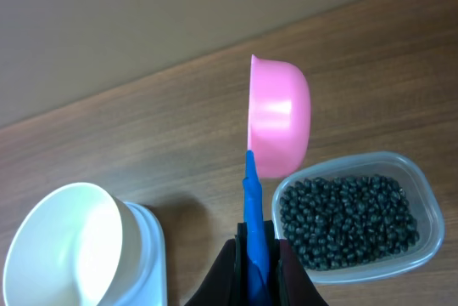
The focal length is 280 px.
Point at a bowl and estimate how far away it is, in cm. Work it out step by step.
Location: (72, 266)
Endpoints: (11, 244), (141, 244)
Size in pixels = 141 - 11 = 130 px
True size ~ 16.3 cm
Depth = focal length * true size / size in pixels = 280 * 16.3 / 130 = 35.1 cm
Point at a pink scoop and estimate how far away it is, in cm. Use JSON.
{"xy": [280, 101], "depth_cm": 14.8}
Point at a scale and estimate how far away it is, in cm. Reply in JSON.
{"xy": [146, 293], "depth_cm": 35.3}
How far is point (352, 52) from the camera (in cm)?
43.1
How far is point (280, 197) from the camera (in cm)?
30.3
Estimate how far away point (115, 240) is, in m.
0.375
